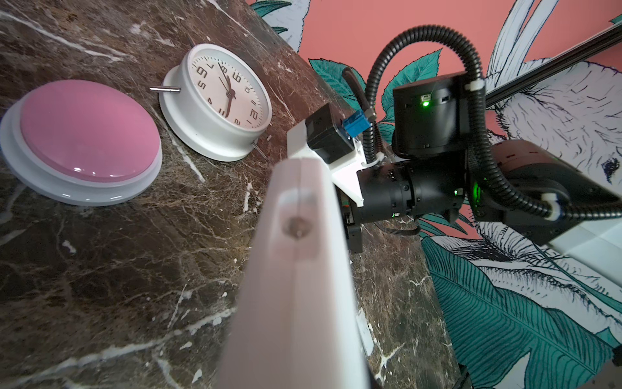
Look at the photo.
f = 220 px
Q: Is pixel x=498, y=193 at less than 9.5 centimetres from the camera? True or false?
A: False
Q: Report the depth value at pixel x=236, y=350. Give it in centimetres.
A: 5.2 centimetres
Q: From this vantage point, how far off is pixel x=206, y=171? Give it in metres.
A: 0.237 metres
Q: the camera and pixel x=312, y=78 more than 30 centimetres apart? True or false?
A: True
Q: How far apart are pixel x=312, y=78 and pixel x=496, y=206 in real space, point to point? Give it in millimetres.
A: 468 millimetres
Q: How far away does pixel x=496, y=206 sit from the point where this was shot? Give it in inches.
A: 7.1 inches
